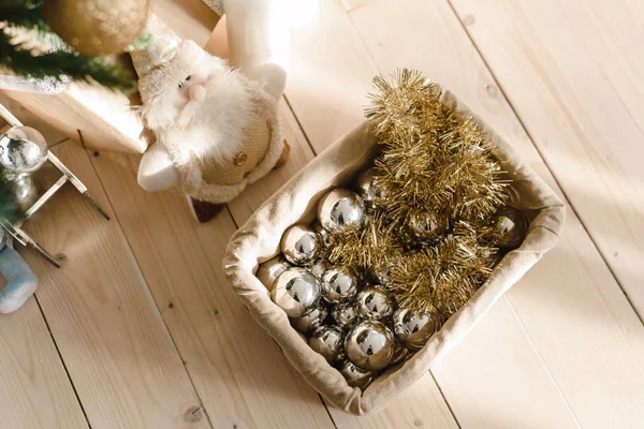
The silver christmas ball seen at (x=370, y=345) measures 2.3 in across.
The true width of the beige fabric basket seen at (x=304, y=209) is 11.0 in.
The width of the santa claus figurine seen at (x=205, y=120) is 7.3 in.
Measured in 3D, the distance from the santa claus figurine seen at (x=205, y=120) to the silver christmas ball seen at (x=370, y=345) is 12.3 in.
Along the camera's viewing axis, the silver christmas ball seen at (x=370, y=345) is 42.2 in out.
